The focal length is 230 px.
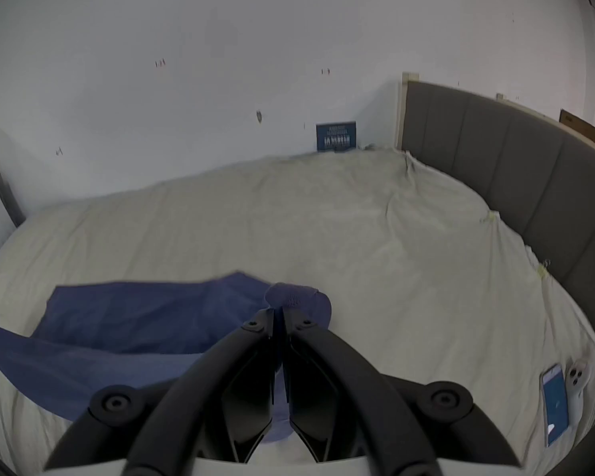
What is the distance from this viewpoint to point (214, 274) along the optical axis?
416mm

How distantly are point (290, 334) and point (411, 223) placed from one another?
48.1 cm

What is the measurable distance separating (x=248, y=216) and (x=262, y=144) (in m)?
0.428

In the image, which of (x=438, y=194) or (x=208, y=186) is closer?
(x=438, y=194)

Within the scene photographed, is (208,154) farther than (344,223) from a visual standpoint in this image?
Yes

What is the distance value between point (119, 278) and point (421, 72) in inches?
51.70

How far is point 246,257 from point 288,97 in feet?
2.115

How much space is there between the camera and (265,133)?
81.6 centimetres

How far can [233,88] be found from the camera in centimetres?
67.7

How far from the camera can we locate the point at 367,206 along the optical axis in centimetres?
54.3

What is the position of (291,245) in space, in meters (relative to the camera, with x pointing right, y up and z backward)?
(-0.012, -0.016, -0.465)

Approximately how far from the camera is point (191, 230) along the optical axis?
1.719ft

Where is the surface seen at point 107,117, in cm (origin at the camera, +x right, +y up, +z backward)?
(-76.0, 46.3, -60.1)

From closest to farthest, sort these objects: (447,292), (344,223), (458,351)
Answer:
(458,351)
(447,292)
(344,223)

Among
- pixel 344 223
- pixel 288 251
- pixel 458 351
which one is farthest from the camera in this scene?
pixel 344 223

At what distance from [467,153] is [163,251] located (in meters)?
0.848

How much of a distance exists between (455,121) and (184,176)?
101.0cm

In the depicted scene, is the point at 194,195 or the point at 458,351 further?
the point at 194,195

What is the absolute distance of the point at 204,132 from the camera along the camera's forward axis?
0.758 meters

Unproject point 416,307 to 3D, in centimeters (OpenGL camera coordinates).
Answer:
(19.5, -11.7, -33.3)

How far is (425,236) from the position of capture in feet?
1.464

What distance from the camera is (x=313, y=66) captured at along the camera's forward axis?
26.68 inches

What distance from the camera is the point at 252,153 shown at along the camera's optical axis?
855mm
